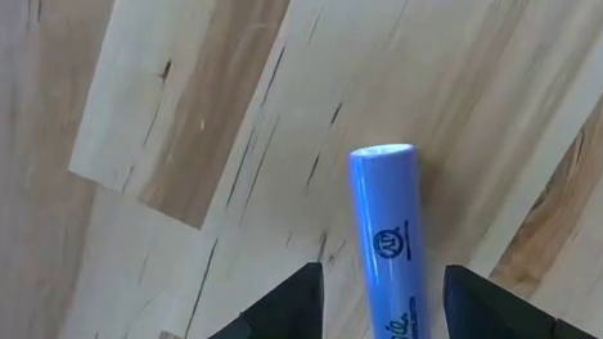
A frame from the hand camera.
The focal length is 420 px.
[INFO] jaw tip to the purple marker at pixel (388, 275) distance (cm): 0.5
